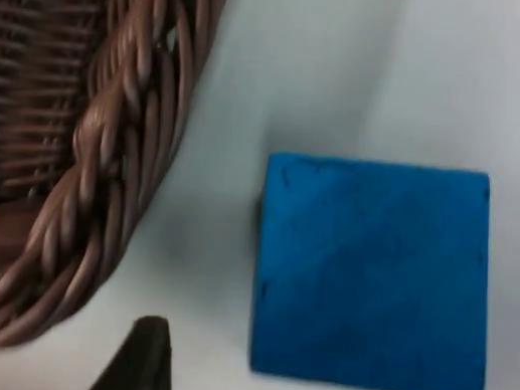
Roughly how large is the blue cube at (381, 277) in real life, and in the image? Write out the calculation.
Actual size ≈ 4.9 cm
Edges: (255, 265), (487, 288)
Size in pixels = √((487 - 255)² + (288 - 265)²) = 233 px
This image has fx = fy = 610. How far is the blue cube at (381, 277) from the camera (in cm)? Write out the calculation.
Depth = focal length × actual size / size in pixels = 610 × 4.9 / 233 = 12.8 cm
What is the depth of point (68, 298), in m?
0.117
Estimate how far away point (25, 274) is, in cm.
12.0
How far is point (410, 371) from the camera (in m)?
0.129
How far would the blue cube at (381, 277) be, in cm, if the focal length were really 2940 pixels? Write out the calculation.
Depth = focal length × actual size / size in pixels = 2940 × 4.9 / 233 = 61.8 cm
